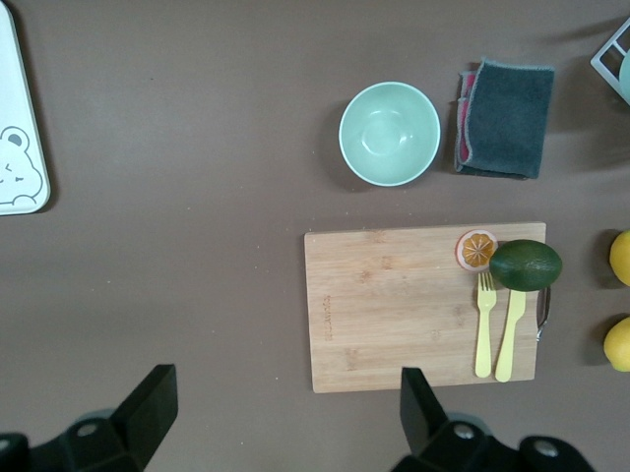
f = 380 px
Is it the case that pixel (143, 320) lies farther from the camera than pixel (140, 38)? Return a boolean.
true
Tell which is farther away: pixel (327, 220) or pixel (139, 408).
pixel (327, 220)
Tell me if pixel (78, 244) is beyond 1.1 metres from the camera. Return a boolean.
false
How far back from the lens is pixel (228, 137) in m?
0.497 metres
